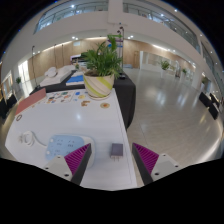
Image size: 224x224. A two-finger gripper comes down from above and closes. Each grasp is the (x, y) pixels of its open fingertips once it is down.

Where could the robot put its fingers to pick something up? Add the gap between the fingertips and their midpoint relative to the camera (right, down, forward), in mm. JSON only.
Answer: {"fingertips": [[108, 150], [125, 151]], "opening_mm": 57, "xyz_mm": [16, 132, 269]}

